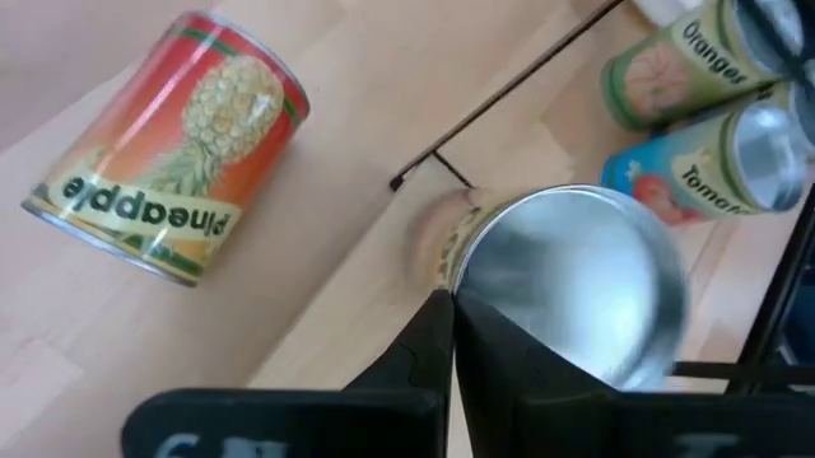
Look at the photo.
Find the depth of the pineapple can at x=167, y=166. Roughly is fine.

15cm, roughly.

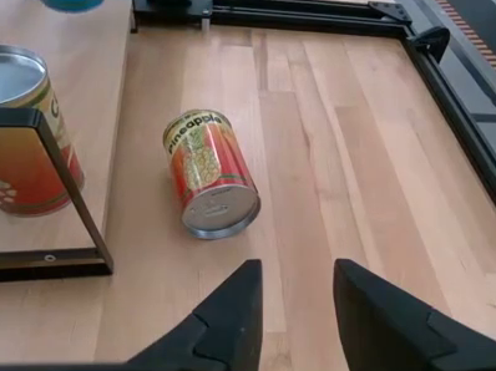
Find the depth of the red-and-yellow can at x=211, y=176. Roughly is fine.

32cm, roughly.

